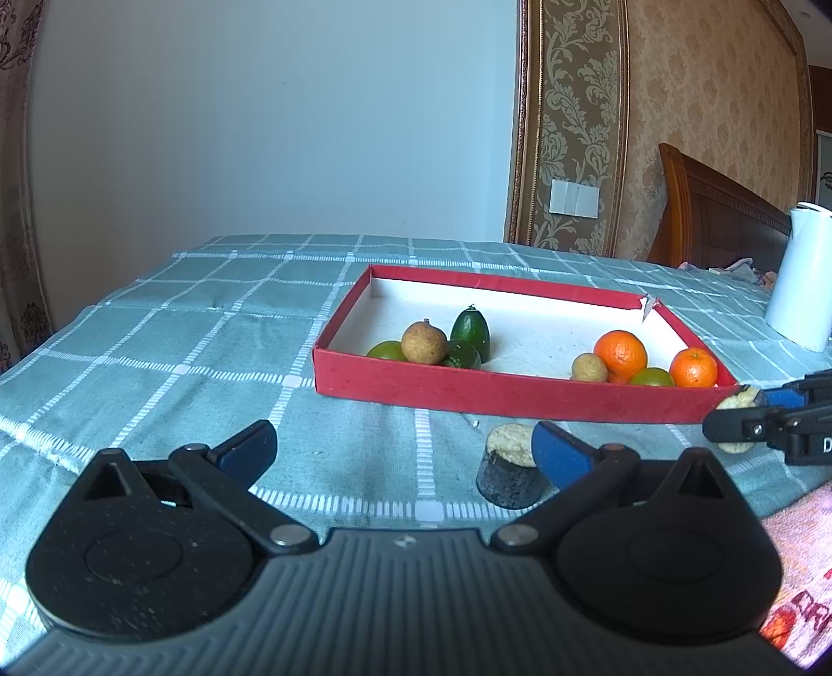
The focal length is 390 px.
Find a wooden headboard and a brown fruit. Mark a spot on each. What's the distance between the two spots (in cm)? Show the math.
Wooden headboard: at (715, 221), depth ≈ 107.7 cm
Brown fruit: at (423, 341), depth ≈ 21.8 cm
Gap in the image plane ≈ 124.1 cm
Depth gap = 107.7 - 21.8 = 85.9 cm
Total distance = √(gap in the image plane² + depth gap²) = √(124.1² + 85.9²) = 150.9 cm
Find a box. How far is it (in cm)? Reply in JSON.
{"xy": [541, 325], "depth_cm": 35.7}
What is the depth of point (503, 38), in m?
0.725
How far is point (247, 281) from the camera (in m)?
0.436
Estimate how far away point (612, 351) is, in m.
0.254
